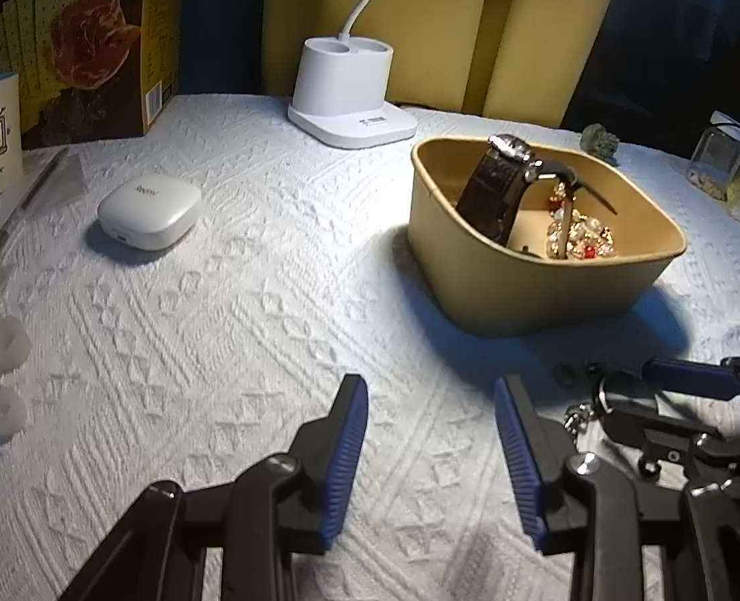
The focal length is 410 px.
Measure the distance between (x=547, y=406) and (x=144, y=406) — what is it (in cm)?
17.3

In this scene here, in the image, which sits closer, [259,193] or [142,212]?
[142,212]

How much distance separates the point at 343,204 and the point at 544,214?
14.4cm

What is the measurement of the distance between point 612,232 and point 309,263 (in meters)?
0.21

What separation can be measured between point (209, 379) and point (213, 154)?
194 millimetres

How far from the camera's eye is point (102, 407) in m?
0.14

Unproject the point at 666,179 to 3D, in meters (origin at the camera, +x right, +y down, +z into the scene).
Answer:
(0.375, -0.154, 0.408)

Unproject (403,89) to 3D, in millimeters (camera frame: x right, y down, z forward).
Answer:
(31, -228, 402)

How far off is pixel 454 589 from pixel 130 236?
21.4 centimetres

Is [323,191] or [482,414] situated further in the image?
[323,191]

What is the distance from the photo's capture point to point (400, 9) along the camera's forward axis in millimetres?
330

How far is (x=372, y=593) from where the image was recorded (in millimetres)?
110

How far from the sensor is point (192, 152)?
0.28 meters

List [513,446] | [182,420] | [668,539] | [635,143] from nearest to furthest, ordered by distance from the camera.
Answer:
[668,539]
[513,446]
[182,420]
[635,143]

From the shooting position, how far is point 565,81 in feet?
1.28

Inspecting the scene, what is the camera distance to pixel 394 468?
0.14m

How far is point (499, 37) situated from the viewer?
37.5 cm

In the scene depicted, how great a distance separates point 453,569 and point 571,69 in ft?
1.59

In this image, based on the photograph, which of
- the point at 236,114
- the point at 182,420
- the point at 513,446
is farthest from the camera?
the point at 236,114

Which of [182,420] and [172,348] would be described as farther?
[172,348]

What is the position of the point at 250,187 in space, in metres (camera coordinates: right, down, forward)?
(-0.080, -0.073, 0.256)

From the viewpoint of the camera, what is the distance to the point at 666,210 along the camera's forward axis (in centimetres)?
34.4

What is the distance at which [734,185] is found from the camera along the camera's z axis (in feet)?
1.23
